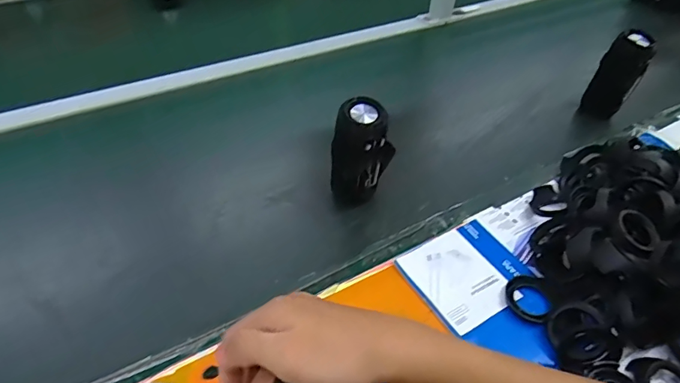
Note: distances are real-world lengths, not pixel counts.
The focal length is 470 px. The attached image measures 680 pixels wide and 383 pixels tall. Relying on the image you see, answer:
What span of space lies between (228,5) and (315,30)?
27.6 centimetres

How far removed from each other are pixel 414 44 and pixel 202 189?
667 mm

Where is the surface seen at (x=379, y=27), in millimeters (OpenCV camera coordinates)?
(100, -409, 1179)

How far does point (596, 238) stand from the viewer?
54.6cm

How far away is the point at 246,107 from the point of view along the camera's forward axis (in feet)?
4.079

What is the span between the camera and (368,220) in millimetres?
645

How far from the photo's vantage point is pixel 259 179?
1.317 m

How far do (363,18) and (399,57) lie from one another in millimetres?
273

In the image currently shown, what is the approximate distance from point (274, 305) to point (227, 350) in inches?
1.73

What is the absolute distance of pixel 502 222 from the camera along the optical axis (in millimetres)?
631

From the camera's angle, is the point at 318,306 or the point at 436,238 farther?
the point at 436,238

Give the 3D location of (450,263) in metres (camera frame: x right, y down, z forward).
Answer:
(0.137, 0.089, 0.585)

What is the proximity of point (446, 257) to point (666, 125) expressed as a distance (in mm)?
590

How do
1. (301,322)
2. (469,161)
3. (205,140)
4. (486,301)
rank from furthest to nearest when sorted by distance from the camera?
(205,140) > (469,161) > (486,301) > (301,322)

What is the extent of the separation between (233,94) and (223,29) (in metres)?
0.389

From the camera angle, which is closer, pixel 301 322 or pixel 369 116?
pixel 301 322

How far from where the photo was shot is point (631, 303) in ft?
1.615

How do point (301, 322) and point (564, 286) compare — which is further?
point (564, 286)

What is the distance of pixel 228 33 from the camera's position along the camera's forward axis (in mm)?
1506

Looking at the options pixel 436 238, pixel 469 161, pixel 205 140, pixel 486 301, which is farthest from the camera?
pixel 205 140

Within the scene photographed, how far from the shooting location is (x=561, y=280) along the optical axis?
56.2 cm

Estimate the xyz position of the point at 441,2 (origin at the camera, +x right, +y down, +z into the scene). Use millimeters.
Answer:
(245, -457, 1142)

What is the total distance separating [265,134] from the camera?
1288mm
